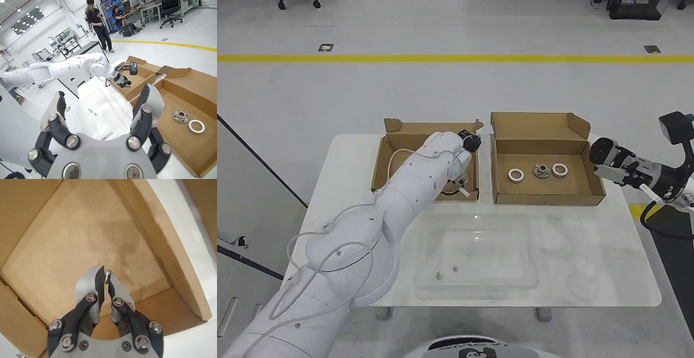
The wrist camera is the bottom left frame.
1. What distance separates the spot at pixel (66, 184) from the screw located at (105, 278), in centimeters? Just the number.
13.2
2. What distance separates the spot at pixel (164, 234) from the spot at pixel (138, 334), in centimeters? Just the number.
6.8
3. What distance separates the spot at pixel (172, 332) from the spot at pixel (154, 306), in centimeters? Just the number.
4.3
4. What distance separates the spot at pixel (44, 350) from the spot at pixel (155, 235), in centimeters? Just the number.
30.9
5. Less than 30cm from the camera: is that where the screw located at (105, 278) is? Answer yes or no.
yes
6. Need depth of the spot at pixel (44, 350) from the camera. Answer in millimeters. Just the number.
204
